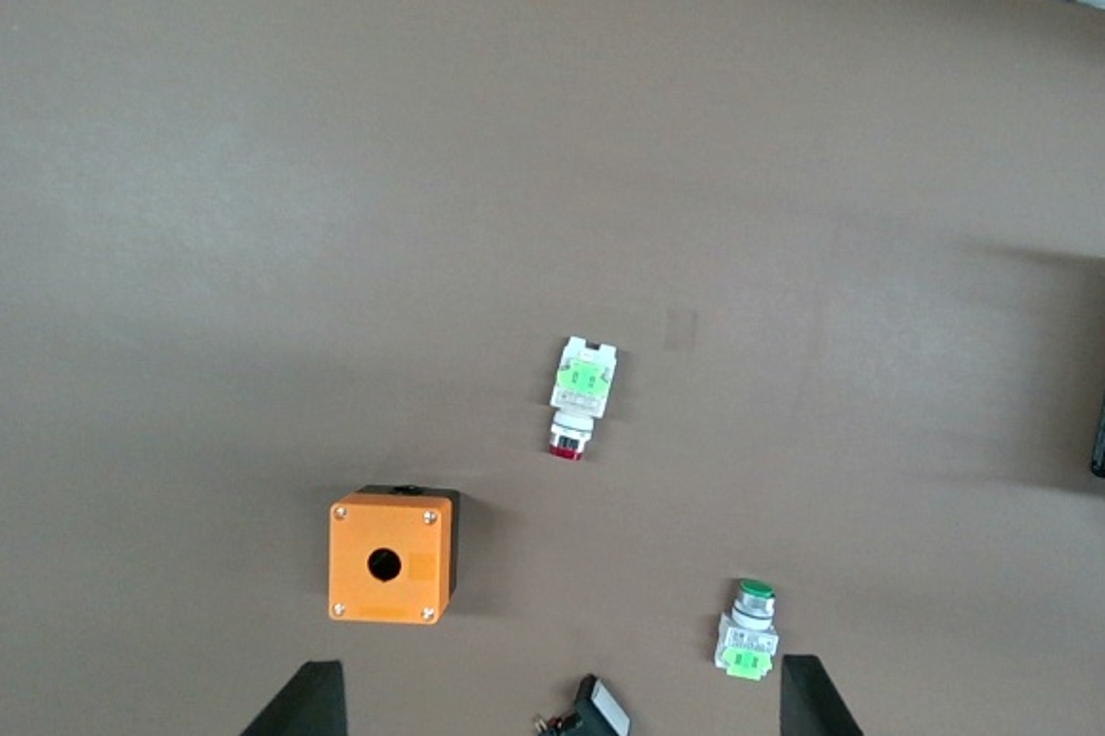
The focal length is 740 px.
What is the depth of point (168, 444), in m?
0.525
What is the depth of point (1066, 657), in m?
0.549
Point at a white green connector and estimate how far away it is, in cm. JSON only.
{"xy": [746, 653], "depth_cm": 51.7}
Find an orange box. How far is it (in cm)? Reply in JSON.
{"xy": [390, 531], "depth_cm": 47.4}
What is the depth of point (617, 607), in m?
0.540
